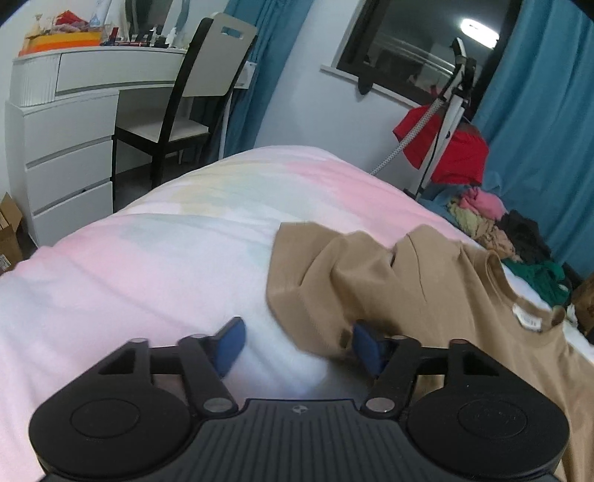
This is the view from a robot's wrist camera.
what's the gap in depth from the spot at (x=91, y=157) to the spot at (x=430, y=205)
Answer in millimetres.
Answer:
441
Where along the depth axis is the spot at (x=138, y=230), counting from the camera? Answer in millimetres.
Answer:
177
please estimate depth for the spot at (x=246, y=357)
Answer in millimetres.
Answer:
134
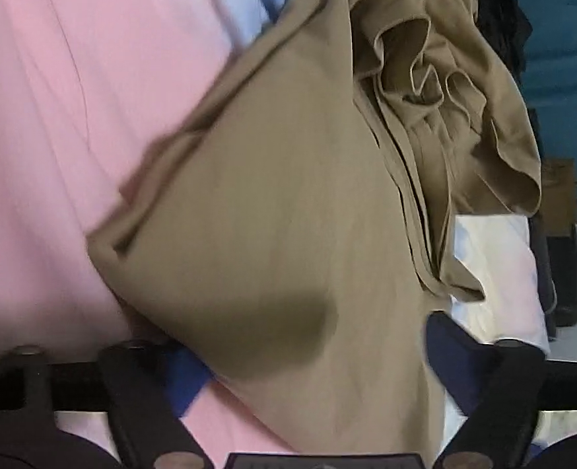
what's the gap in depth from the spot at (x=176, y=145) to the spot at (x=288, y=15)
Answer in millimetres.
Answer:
47
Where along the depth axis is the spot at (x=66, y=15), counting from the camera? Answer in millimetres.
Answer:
114
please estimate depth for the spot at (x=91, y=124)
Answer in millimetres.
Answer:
122
